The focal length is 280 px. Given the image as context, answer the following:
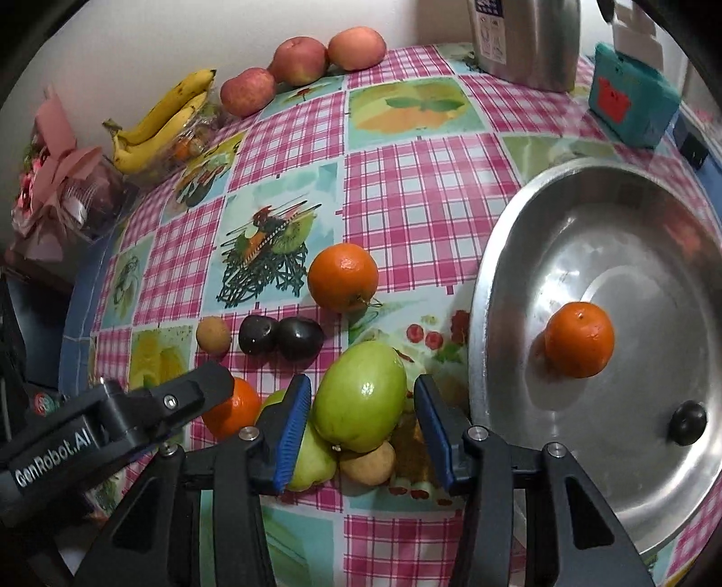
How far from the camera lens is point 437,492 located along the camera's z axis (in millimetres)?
114

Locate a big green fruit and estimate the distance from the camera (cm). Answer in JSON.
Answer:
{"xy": [361, 398], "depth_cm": 10.5}

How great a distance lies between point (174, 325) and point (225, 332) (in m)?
0.08

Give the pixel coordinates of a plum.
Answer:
(687,417)

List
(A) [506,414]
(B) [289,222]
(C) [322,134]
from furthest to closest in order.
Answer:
(C) [322,134]
(B) [289,222]
(A) [506,414]

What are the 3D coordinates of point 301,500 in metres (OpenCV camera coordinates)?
(-0.034, 0.111, 0.131)

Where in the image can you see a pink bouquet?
[54,180]

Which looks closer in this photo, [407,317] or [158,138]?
[407,317]

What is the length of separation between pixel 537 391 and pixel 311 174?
0.22 meters

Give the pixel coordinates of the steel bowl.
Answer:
[632, 216]

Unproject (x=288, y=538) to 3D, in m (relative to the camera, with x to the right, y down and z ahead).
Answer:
(-0.044, 0.140, 0.123)

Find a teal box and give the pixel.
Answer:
(632, 104)

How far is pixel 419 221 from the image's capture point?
0.16m

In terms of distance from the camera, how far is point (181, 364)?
0.618 feet

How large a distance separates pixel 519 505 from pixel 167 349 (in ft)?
0.88

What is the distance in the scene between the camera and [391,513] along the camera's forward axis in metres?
0.12

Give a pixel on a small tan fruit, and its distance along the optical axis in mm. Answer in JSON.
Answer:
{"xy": [368, 463], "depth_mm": 110}

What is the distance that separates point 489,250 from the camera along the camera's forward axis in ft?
0.36

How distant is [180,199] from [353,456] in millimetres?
333

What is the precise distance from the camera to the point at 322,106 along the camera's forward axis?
0.775 feet

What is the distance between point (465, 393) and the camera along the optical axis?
0.13 metres

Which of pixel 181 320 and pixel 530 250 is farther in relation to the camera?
pixel 181 320

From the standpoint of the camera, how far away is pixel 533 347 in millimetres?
121
